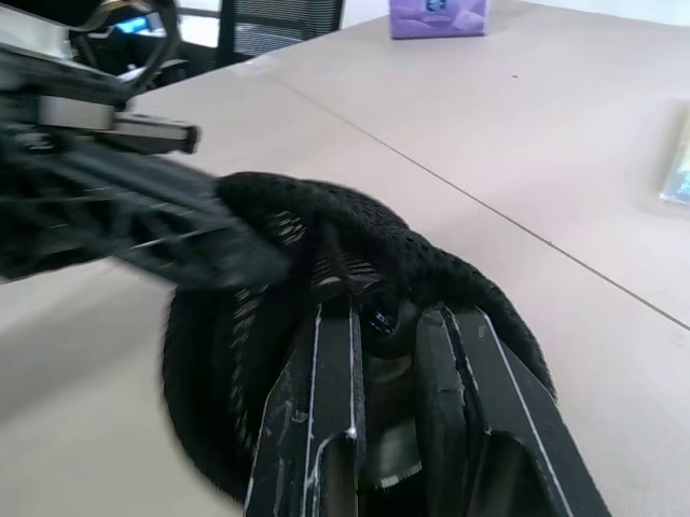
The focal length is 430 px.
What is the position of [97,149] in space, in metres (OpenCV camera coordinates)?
(-0.059, -0.026, 0.101)

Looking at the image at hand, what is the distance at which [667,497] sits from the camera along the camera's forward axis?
5.57 inches

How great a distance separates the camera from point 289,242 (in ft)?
0.33

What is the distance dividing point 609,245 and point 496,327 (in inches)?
7.12

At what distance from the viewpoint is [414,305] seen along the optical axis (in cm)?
8.6

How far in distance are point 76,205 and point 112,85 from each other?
4.2 cm

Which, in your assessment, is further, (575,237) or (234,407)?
(575,237)

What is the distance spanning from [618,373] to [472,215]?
11.8 centimetres

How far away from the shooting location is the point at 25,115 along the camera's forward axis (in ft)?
0.33

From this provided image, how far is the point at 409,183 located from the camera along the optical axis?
293 millimetres

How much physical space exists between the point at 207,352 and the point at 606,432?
15.1 centimetres

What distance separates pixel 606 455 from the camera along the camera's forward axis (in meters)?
0.15

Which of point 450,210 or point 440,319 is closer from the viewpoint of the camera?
point 440,319

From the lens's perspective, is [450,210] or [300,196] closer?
[300,196]

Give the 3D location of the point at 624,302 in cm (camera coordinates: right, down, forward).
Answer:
(13.7, 2.1, 20.1)

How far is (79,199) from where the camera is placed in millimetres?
96

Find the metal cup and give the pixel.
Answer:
(389, 366)

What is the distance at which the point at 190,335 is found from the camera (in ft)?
0.35
